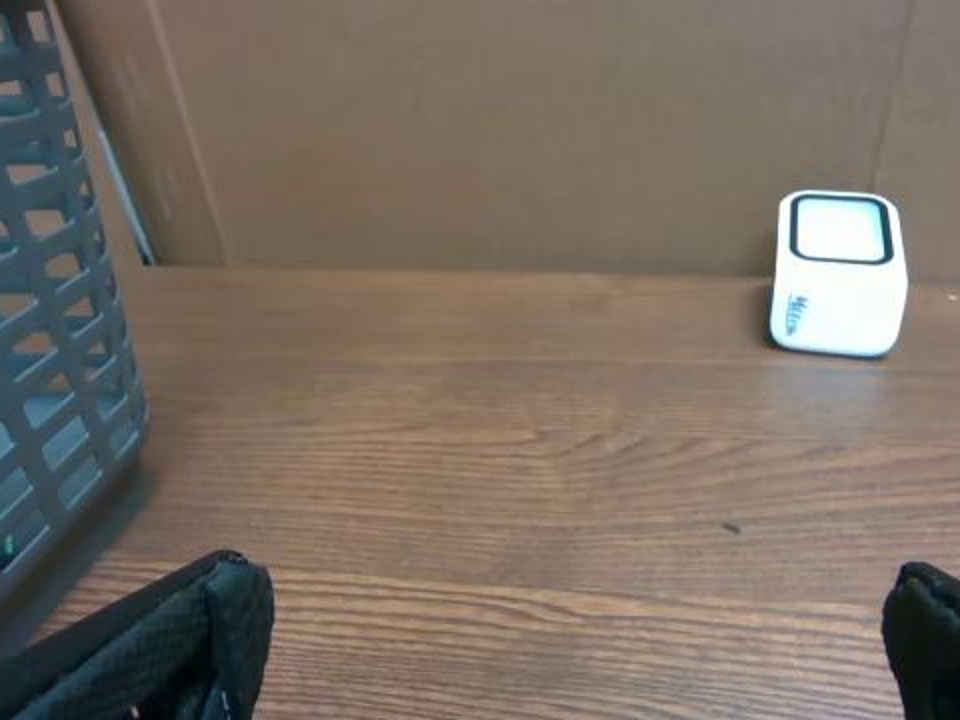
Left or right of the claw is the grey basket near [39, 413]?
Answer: left
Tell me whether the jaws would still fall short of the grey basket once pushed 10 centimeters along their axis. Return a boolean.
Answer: True
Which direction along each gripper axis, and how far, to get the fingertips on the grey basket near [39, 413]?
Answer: 23.2 centimeters to the left, then 7.1 centimeters down, then 17.0 centimeters forward
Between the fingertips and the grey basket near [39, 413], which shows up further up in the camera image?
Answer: The grey basket near [39, 413]
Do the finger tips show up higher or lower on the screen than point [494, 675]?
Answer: Higher
